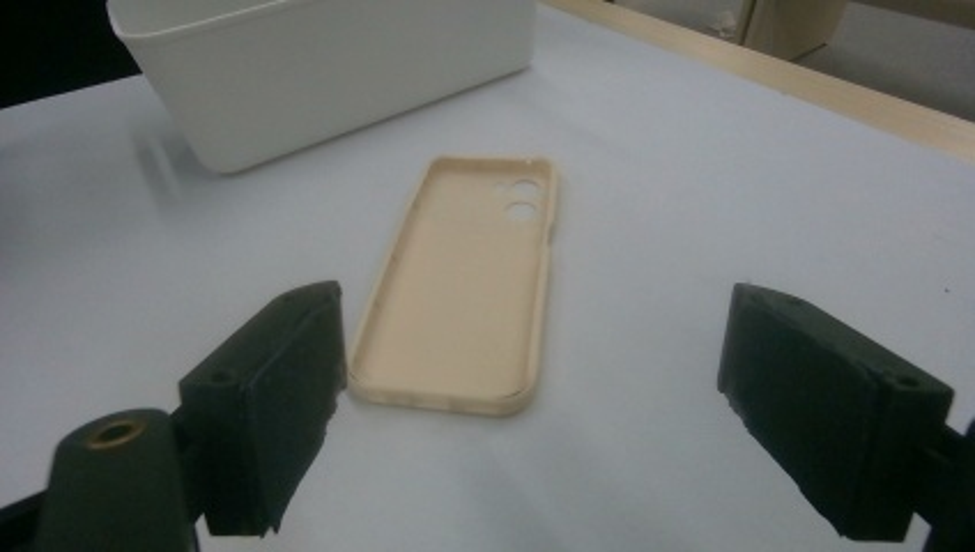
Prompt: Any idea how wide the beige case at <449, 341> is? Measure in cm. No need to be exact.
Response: around 8 cm

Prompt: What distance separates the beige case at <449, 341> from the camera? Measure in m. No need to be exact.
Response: around 0.23 m

